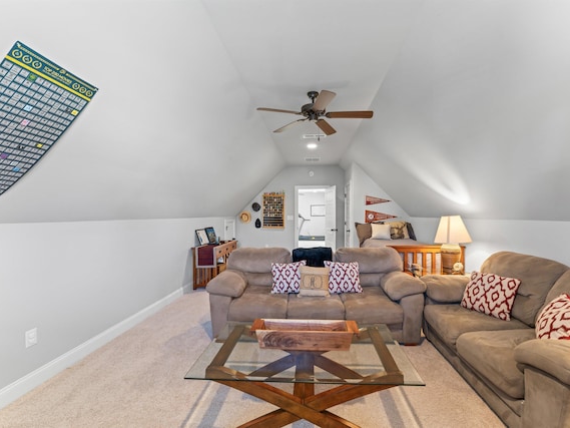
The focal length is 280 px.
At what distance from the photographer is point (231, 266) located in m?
3.45

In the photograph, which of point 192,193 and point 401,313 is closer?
point 401,313

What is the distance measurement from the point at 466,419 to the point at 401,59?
2742 mm

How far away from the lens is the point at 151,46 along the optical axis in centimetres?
192

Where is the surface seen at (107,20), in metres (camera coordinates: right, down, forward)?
(-0.97, -1.06, 1.60)

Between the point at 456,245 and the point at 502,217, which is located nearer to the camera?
the point at 502,217

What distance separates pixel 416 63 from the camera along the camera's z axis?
2343 millimetres

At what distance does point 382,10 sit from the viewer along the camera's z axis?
1868mm

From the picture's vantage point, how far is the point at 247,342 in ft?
6.58

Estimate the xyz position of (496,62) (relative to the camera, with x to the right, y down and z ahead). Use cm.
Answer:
(140, -100, 180)

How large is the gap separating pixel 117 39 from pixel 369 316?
9.33ft

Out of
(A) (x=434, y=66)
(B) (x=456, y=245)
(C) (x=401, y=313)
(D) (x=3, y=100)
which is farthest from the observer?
(B) (x=456, y=245)

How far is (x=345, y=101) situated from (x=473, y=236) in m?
2.44

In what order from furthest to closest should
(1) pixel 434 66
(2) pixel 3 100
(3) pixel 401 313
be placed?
1. (3) pixel 401 313
2. (1) pixel 434 66
3. (2) pixel 3 100

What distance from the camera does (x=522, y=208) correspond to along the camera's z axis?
269 cm

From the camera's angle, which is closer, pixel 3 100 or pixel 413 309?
pixel 3 100

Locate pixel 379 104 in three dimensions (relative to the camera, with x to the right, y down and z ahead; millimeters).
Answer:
(1136, -1312, 3336)

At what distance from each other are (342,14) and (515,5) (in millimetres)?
999

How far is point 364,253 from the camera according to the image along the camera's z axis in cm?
337

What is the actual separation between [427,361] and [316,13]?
2927 mm

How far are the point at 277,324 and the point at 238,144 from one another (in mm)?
2743

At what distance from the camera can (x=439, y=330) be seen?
2425mm

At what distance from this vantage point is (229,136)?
375cm
